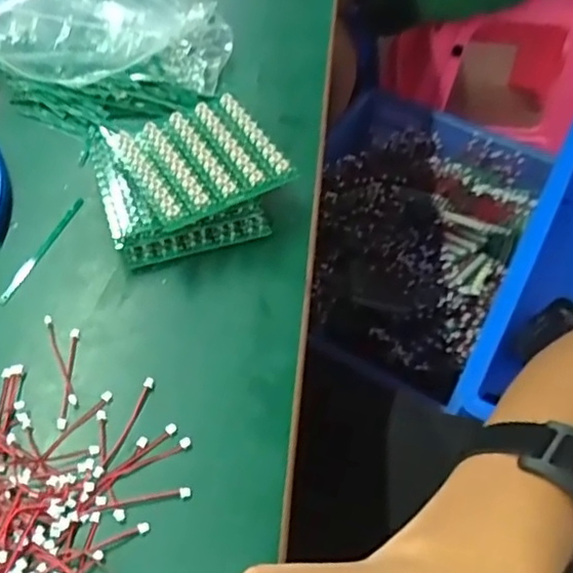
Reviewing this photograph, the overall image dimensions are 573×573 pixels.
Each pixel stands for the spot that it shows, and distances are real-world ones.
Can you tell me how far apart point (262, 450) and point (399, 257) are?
22.99 inches

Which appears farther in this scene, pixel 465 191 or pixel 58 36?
pixel 465 191

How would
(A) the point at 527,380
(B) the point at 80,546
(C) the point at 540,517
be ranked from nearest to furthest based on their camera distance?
(C) the point at 540,517, (B) the point at 80,546, (A) the point at 527,380

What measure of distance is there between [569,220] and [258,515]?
0.837 meters

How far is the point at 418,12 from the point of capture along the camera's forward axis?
1.128 m

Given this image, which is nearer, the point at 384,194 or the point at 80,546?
the point at 80,546

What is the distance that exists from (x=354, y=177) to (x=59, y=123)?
546 mm

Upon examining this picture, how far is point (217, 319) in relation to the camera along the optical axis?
1.180ft

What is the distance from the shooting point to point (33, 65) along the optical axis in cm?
45.7

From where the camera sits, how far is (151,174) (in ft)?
1.219

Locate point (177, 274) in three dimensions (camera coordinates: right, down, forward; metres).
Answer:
(-0.064, -0.007, 0.374)

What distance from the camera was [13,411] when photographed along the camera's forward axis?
1.036 ft

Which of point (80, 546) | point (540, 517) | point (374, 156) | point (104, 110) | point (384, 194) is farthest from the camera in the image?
point (374, 156)

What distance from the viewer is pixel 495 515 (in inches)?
9.66

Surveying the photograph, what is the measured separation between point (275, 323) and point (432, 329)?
574mm

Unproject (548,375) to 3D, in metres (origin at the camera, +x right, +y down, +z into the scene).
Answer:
(0.135, 0.047, 0.343)

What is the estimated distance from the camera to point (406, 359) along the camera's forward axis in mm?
850

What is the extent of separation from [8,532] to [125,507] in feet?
0.175

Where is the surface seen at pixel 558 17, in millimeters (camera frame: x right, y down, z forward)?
(479, -475, 1220)

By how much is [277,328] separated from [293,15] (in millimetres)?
317

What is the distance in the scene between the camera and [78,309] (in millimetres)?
356

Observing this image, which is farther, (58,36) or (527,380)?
(58,36)

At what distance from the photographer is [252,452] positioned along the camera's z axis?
0.316 m
